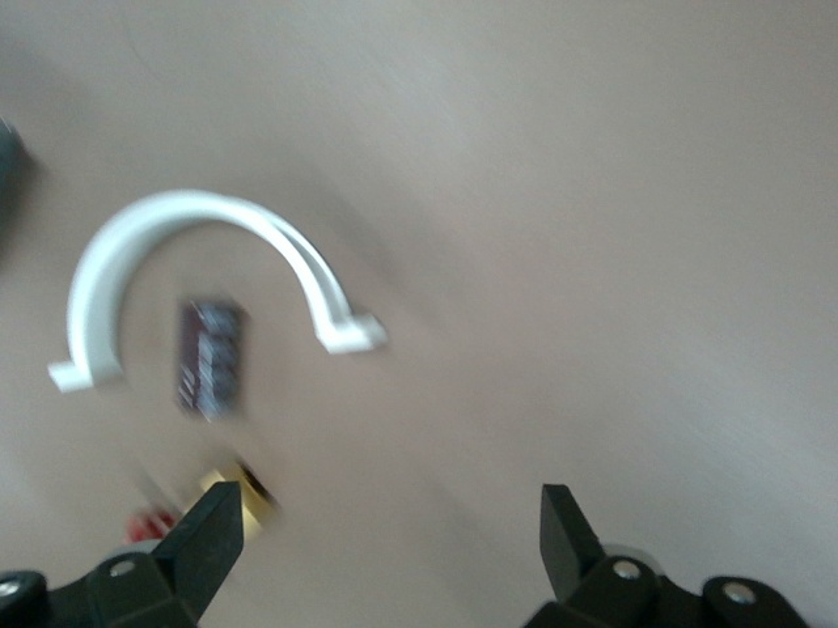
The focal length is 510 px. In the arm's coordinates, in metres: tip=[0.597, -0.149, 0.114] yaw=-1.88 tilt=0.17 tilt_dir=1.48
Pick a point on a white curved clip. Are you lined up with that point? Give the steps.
White curved clip: pixel (190, 208)
Spot straight below the gripper: (440, 404)
Gap right in the picture ≈ -0.135 m
Gap up in the picture ≈ 0.110 m
Picture right, in the arm's axes = (cos(yaw), sin(yaw)) = (cos(-1.88), sin(-1.88)) = (-0.304, -0.953)
Picture up, in the arm's axes = (-sin(yaw), cos(yaw)) = (0.953, -0.304)
Move = gap right · picture right + gap up · picture up = -0.135 · (-0.304, -0.953) + 0.110 · (0.953, -0.304) = (0.146, 0.095) m
Target = tip + move = (0.597, -0.149) + (0.146, 0.095) = (0.743, -0.054) m
Distance to move = √(0.146² + 0.095²) = 0.174 m
Lined up (within 0.02 m)? 0.174 ≥ 0.02, so no
